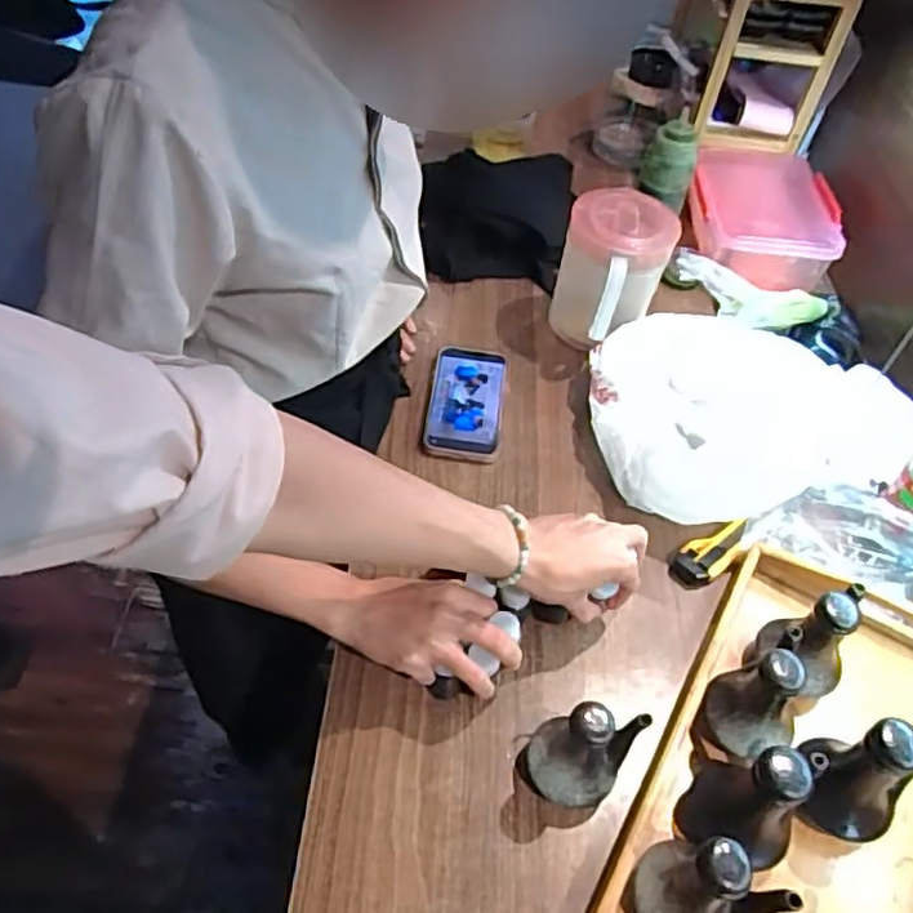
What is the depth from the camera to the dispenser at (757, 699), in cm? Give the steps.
Edges: (751, 662), (750, 762)
Actual size across the line of sight ≈ 7.7 cm
Size in pixels = √((751 − 750)² + (762 − 662)²) = 100 px
Focal length ≈ 760 px
Depth = focal length × actual size ÷ size in pixels = 760 × 7.7 ÷ 100 = 58.5 cm
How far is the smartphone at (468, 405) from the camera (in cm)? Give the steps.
Edges: (473, 350), (456, 460)
Actual size across the line of sight ≈ 12.4 cm
Size in pixels = √((473 − 456)² + (460 − 350)²) = 111 px
Depth = focal length × actual size ÷ size in pixels = 760 × 12.4 ÷ 111 = 84.9 cm
